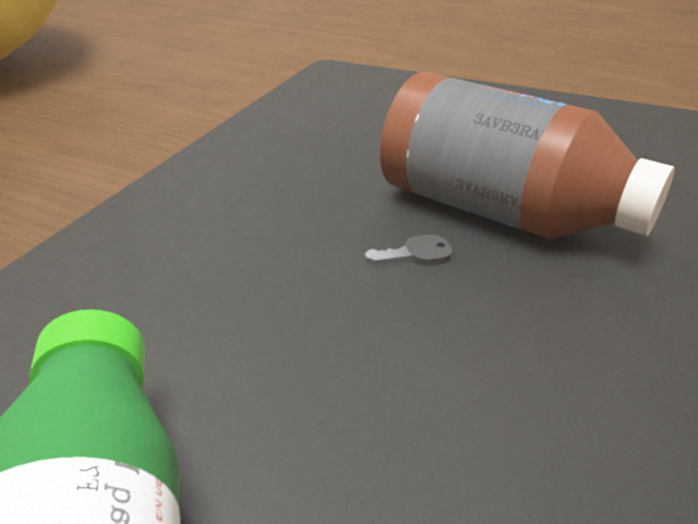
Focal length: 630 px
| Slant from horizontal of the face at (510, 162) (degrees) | 68 |
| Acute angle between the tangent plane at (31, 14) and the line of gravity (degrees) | 29 |
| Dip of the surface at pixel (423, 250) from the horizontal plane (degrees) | 0 |
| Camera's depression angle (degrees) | 34 |
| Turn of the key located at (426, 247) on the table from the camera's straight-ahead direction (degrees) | 74 |
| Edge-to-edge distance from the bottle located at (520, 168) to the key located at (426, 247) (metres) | 0.021 |
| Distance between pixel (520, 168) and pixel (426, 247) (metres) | 0.052 |
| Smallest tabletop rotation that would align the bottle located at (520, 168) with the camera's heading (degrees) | 55 |
